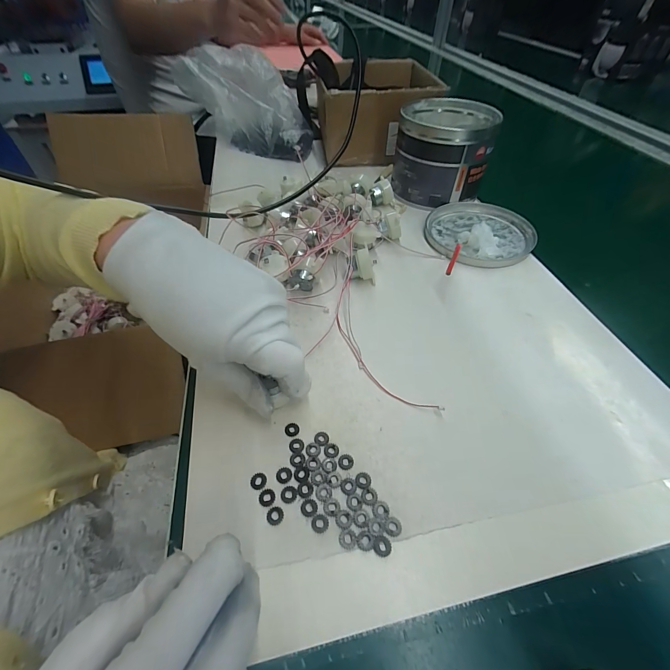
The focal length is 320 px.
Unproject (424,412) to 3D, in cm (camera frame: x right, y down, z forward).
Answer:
(7.0, 6.1, 25.1)

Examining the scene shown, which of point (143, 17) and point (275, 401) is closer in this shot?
point (275, 401)

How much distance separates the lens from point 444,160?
1.337ft

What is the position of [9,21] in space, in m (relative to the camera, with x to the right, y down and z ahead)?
(-1.155, -1.112, 1.140)

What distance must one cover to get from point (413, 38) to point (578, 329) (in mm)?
1837

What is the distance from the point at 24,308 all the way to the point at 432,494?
682 millimetres

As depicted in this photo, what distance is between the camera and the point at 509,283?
0.353 meters

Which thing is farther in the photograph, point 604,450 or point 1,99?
point 1,99

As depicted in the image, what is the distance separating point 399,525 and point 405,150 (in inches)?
17.07

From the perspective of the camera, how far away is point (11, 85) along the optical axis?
1146 millimetres

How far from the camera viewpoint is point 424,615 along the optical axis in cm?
17.4

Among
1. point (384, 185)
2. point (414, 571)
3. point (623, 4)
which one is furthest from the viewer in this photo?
point (623, 4)

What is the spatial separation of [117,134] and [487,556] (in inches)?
32.46

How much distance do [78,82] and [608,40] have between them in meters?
1.778

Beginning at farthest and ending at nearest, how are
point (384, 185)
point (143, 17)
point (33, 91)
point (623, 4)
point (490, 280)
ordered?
point (33, 91) → point (623, 4) → point (143, 17) → point (384, 185) → point (490, 280)

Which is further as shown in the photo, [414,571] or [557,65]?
[557,65]

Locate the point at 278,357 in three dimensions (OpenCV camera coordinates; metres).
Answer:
(-0.036, 0.014, 0.203)

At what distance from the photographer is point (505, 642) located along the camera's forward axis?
0.547ft

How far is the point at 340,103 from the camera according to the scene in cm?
48.3

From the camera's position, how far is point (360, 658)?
163 mm

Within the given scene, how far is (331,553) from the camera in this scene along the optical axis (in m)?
0.190

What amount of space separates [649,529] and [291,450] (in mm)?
231

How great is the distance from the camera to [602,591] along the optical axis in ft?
0.593
